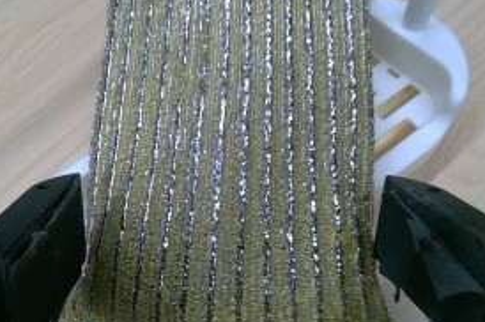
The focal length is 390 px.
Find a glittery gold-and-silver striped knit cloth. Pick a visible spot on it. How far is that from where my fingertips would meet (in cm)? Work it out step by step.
Where the fingertips would meet: at (229, 202), depth ≈ 11.4 cm
Glittery gold-and-silver striped knit cloth: at (225, 289), depth ≈ 8.8 cm
Forward = object depth - fingertip depth = 8.8 - 11.4 = -2.6 cm
Right of the fingertips ≈ -0.3 cm
Down from the fingertips ≈ 1.8 cm
Straight-line distance = sqrt(forward^2 + right^2 + down^2) = sqrt((-2.6)^2 + (-0.3)^2 + 1.8^2) = 3.2 cm
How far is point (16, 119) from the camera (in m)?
0.181
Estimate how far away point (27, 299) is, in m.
0.068
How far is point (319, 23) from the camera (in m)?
0.105
